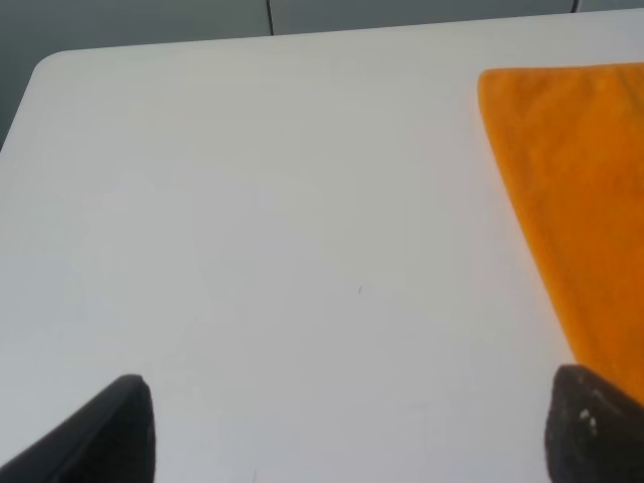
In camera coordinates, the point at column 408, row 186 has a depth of 51.3 cm.
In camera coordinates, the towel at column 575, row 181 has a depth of 50.3 cm.
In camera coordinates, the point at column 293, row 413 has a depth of 39.3 cm.
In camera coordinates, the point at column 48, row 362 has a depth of 42.4 cm.
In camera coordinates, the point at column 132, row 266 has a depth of 47.3 cm.
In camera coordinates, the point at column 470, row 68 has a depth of 60.8 cm.
